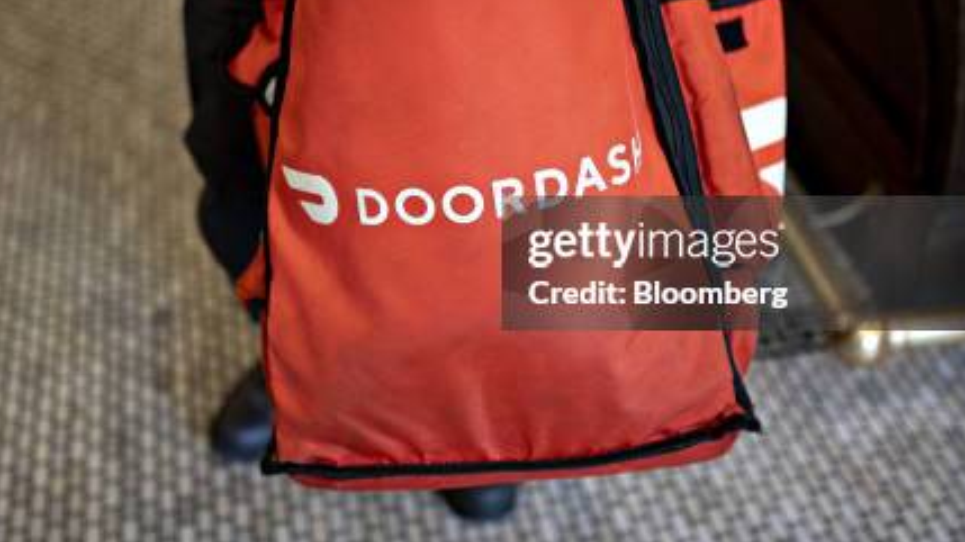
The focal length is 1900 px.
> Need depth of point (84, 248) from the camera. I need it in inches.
Estimated at 102.3 inches.
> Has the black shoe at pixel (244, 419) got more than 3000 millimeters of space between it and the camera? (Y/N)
N
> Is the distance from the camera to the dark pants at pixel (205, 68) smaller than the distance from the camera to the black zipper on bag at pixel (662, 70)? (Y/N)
N
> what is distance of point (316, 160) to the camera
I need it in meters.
It's 1.596 meters away.
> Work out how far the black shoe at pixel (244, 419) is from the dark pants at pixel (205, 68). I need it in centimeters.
Estimated: 44.9 centimeters.
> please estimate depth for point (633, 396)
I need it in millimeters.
Maybe 1626 millimeters.
